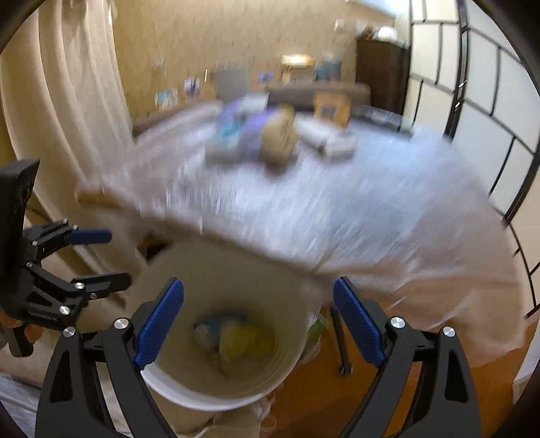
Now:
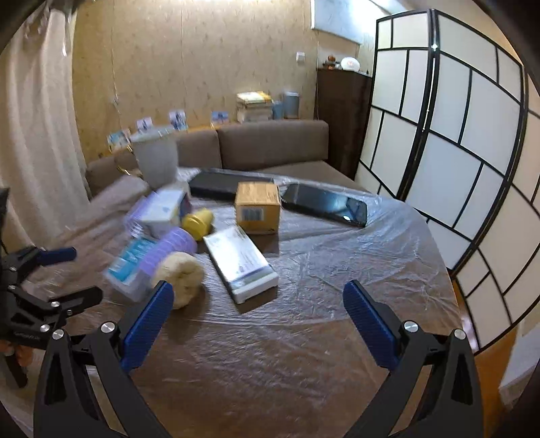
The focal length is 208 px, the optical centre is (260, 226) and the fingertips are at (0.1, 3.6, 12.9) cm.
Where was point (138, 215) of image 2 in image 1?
[229, 110]
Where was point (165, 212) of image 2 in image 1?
[256, 105]
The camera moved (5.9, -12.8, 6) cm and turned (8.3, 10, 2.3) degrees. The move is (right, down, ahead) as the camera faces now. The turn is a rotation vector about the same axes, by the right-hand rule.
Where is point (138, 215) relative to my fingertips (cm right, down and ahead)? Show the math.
Same point in image 1: (229, 110)
Lens distortion: too large to triangulate
Depth ≈ 25.1 cm
Right of the camera ≈ -16.8 cm
Down from the camera ≈ -1.5 cm
Offset = (right, down, depth) - fingertips = (-16.8, -1.5, 25.1) - (0.1, 3.6, 12.9) = (-16.9, -5.1, 12.2) cm
Between the fingers? no
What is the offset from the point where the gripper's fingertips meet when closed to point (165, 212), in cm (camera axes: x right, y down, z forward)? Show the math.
Same point in image 1: (256, 105)
Lens distortion: too large to triangulate
Depth ≈ 24.6 cm
Right of the camera ≈ -12.2 cm
Down from the camera ≈ -1.8 cm
Offset = (right, down, depth) - fingertips = (-12.2, -1.8, 24.6) - (0.1, 3.6, 12.9) = (-12.3, -5.4, 11.7) cm
Between the fingers? no
